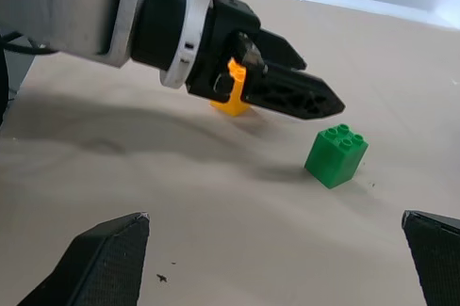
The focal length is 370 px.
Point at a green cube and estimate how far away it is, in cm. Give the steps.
Position in the image: (338, 148)
Edges: (322, 181), (348, 127)
Size in pixels = sqrt((348 - 322)^2 + (181 - 127)^2) = 60 px
Actual size: about 4.7 cm
Depth = focal length * actual size / size in pixels = 370 * 4.7 / 60 = 29.0 cm
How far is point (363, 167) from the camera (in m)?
0.330
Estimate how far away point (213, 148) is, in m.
0.299
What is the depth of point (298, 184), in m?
0.290
